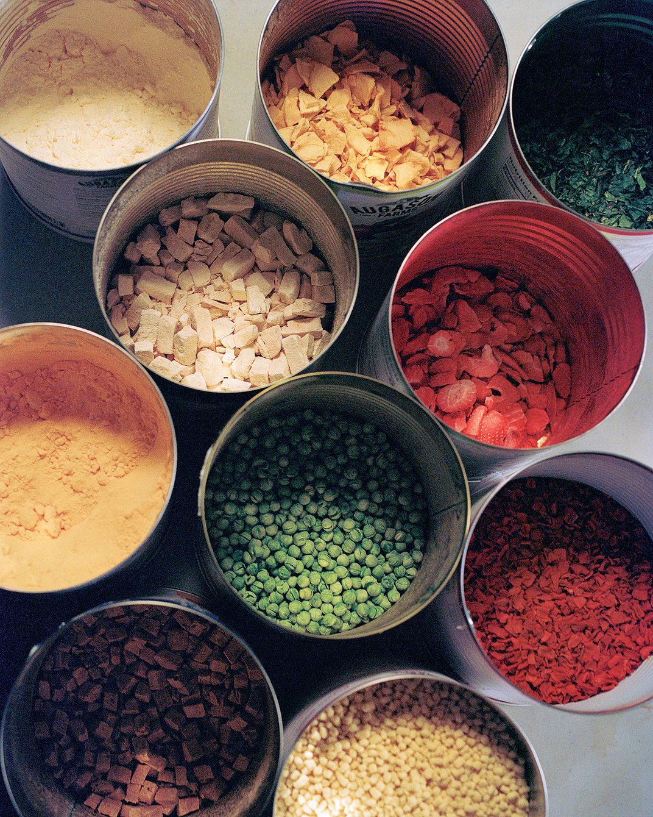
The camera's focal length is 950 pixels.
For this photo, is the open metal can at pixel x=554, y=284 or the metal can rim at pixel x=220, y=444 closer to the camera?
the metal can rim
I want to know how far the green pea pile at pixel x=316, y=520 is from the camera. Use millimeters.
approx. 586 mm
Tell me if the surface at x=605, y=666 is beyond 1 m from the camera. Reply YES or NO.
NO
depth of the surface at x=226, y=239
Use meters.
approx. 0.612 m
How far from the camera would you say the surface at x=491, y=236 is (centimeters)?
approx. 61.0 cm
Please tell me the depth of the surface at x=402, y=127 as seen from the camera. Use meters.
approx. 0.613 m
